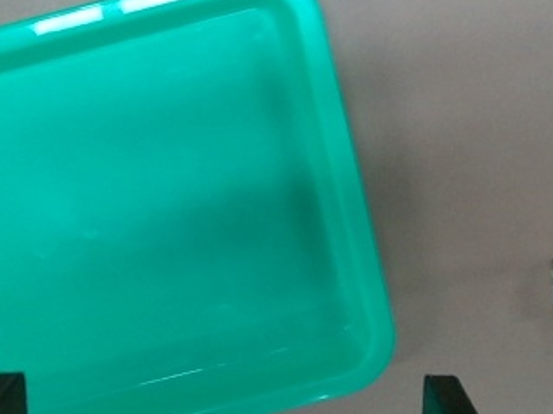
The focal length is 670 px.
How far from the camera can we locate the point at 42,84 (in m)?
0.387

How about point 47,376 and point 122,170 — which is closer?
point 122,170

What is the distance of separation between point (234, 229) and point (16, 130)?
0.144 meters

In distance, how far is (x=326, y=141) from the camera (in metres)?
0.377

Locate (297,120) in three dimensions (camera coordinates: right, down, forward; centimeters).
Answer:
(1.2, -5.2, 40.1)

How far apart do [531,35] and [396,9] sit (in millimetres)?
84

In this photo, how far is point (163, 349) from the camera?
44.1 centimetres

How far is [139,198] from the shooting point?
41.1 centimetres

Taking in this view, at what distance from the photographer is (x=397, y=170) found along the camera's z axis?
1.360 feet

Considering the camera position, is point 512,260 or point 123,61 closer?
point 123,61

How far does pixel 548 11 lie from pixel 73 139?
293mm

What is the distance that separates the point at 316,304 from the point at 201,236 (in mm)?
85

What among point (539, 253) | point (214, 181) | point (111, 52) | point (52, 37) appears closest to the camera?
point (52, 37)

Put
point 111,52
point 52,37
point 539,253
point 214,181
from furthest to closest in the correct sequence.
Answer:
1. point 539,253
2. point 214,181
3. point 111,52
4. point 52,37

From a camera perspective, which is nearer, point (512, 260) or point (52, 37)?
point (52, 37)

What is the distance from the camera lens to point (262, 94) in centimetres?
39.5

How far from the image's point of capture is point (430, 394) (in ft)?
0.484

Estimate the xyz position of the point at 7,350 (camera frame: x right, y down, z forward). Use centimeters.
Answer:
(-17.2, 9.1, 43.7)

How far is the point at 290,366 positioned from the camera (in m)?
0.433

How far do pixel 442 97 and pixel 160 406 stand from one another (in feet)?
0.849

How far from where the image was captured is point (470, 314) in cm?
44.6

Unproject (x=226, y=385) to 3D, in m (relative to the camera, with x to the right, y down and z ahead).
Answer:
(-0.032, 0.110, 0.433)

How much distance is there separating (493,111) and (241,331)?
209 mm
